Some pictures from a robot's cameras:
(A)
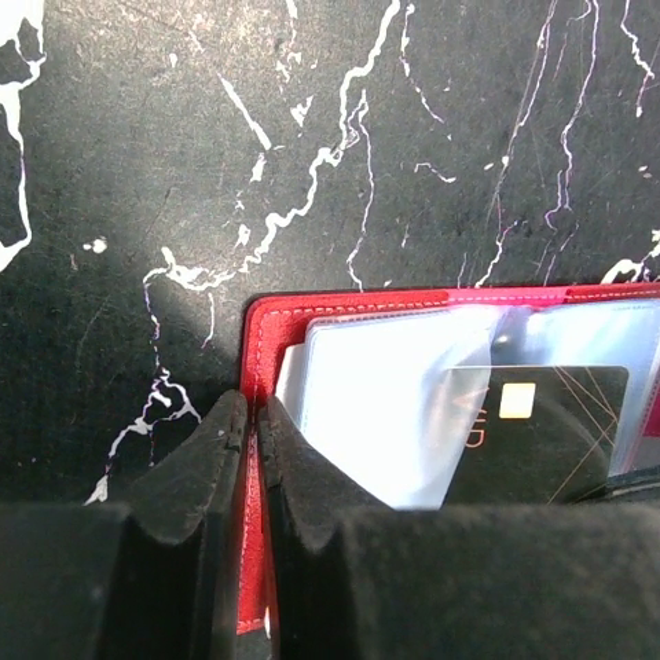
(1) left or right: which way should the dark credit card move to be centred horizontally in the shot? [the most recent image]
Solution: left
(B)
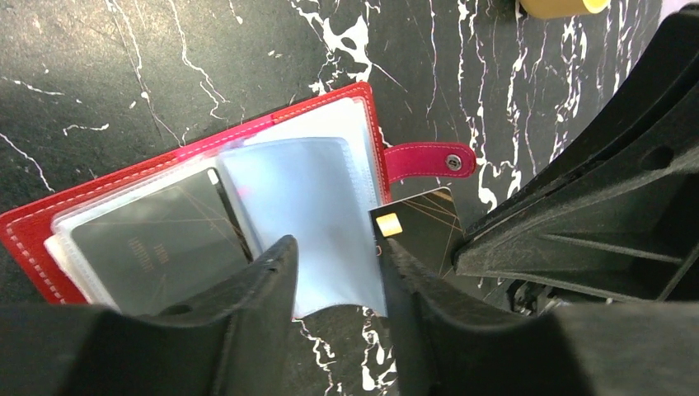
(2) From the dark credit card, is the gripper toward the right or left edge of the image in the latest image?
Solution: right
